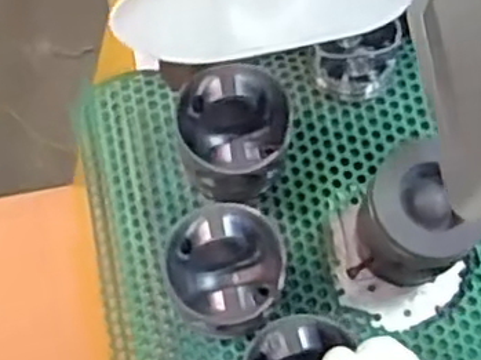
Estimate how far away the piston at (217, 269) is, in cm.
63.3
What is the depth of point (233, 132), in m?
0.625
